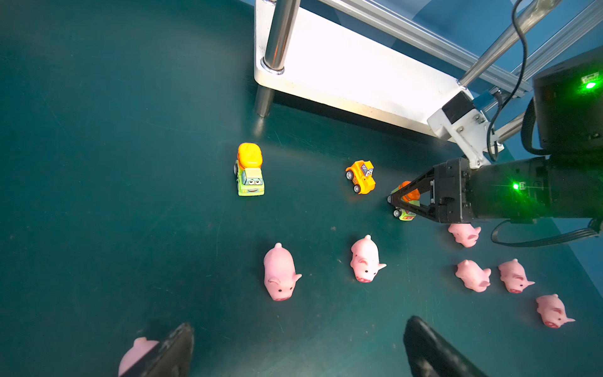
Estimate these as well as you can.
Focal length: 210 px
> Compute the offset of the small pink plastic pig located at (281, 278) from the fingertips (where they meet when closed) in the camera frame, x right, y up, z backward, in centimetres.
[-1.4, -1.0, -10.2]
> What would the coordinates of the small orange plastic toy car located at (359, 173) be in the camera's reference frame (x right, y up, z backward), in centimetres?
[8.8, 4.4, -30.2]
